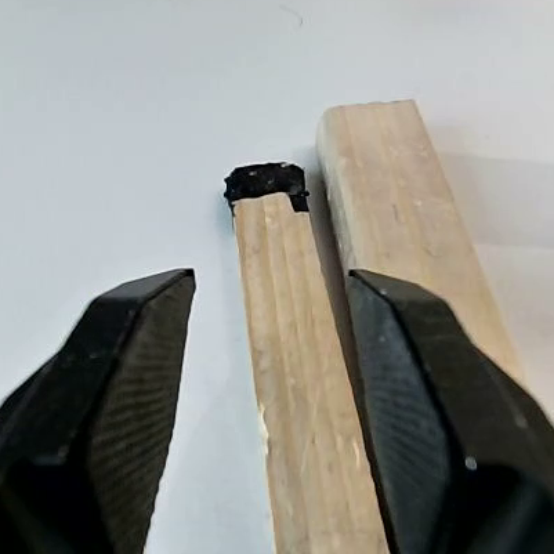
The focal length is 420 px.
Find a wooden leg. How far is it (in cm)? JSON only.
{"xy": [322, 495], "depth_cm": 9.4}
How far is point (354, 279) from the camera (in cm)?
9.5
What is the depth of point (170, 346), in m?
0.082
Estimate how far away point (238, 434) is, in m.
0.111
